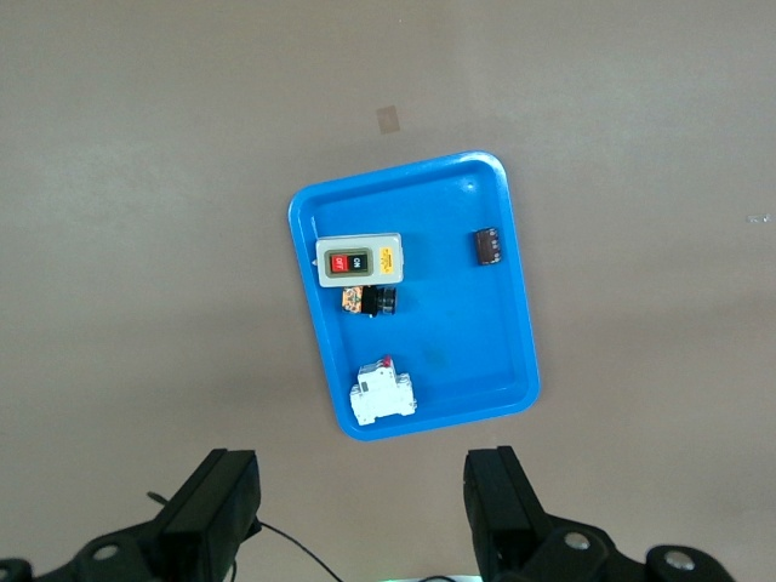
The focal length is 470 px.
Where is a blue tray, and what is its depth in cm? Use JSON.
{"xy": [458, 327], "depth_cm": 61.1}
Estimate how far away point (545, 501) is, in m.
0.66
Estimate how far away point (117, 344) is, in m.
0.62
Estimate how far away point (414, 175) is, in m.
0.56
